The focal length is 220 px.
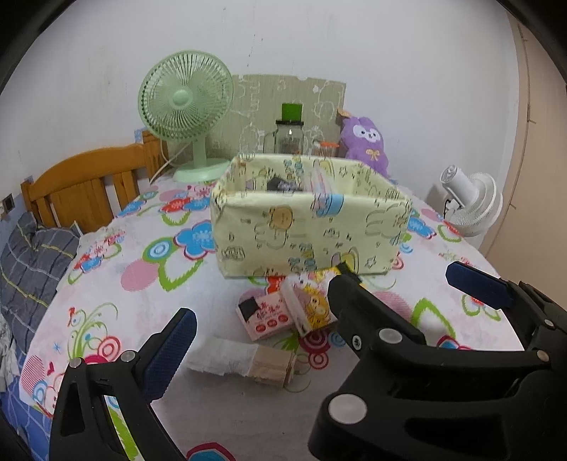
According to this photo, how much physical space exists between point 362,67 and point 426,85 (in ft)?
0.902

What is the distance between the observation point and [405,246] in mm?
297

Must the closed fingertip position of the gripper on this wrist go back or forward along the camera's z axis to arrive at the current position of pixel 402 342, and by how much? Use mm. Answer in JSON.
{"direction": "back", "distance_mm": 79}

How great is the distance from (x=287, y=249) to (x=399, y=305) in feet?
0.448

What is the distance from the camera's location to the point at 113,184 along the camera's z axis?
0.586 metres

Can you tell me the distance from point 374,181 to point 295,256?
15.2 centimetres

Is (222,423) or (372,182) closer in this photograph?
(222,423)

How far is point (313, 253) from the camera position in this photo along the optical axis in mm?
212

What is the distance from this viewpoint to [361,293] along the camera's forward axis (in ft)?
0.265

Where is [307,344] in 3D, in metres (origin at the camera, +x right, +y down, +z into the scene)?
(0.018, 0.082, 0.173)

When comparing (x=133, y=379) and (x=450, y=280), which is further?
(x=450, y=280)

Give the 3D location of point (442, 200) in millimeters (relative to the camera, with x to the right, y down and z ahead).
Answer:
(722, -221, 803)

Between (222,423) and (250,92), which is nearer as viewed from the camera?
(222,423)

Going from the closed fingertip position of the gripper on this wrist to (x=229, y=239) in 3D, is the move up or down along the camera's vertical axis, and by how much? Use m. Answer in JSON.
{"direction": "up", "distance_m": 0.043}

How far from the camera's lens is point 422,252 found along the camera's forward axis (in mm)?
289

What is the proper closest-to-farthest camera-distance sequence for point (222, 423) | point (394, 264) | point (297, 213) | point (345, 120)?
point (222, 423)
point (297, 213)
point (394, 264)
point (345, 120)

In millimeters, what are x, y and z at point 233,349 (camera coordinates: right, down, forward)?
(-40, 77, 151)

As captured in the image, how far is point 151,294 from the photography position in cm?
20.3

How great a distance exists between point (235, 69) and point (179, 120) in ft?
0.946

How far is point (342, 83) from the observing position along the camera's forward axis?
0.520 metres

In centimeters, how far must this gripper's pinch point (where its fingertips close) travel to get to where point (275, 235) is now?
8.0

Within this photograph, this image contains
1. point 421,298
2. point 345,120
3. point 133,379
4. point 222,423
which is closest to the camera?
point 133,379

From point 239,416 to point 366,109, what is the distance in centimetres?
79.0

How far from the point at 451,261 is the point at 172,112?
0.583 m

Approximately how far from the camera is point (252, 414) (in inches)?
4.79

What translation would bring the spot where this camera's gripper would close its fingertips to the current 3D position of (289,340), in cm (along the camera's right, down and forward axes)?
(0.3, 4.5, 4.6)

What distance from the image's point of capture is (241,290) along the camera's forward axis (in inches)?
8.62
